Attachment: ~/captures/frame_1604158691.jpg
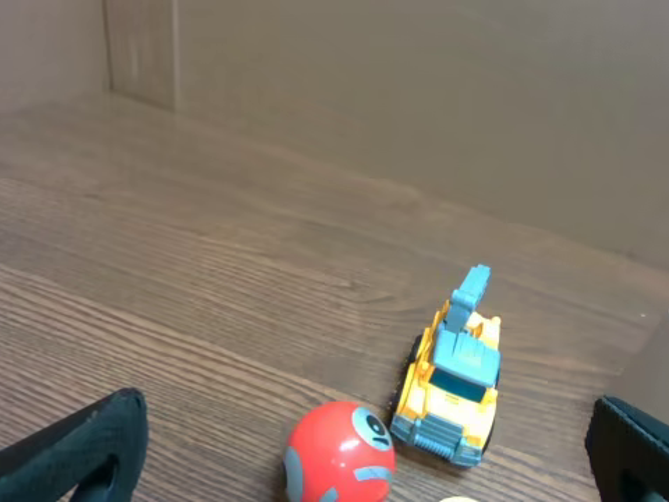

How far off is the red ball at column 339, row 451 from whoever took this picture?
Approx. 21.3 cm.
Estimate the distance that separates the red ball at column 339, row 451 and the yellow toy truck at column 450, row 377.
Approx. 8.4 cm.
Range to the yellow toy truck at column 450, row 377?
Approx. 26.0 cm.
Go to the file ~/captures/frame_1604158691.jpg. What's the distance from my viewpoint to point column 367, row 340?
Approx. 35.8 cm.
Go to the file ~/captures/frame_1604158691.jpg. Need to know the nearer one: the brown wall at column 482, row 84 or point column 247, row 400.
Point column 247, row 400.
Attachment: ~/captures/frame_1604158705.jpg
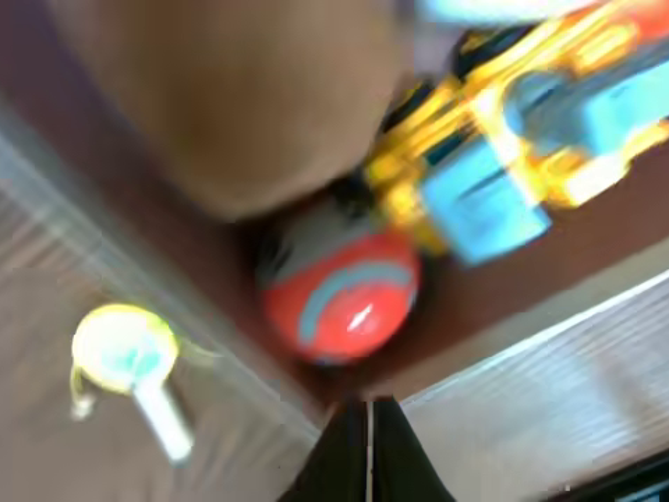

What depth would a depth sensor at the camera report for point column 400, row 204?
Approx. 15.5 cm.
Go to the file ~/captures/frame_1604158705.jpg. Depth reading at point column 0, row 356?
Approx. 26.0 cm.
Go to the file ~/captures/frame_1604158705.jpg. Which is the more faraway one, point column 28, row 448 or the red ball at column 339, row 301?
Point column 28, row 448.
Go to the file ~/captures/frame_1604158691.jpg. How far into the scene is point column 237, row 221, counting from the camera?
Approx. 47.0 cm.
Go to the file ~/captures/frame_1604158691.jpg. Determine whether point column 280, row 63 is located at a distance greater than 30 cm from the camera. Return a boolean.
True
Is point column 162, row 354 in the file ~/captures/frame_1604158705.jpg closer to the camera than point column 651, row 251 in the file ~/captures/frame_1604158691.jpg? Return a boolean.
True
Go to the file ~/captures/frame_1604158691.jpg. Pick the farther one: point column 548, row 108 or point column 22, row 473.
Point column 548, row 108.
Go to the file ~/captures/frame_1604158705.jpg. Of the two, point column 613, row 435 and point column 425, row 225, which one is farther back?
Point column 613, row 435.
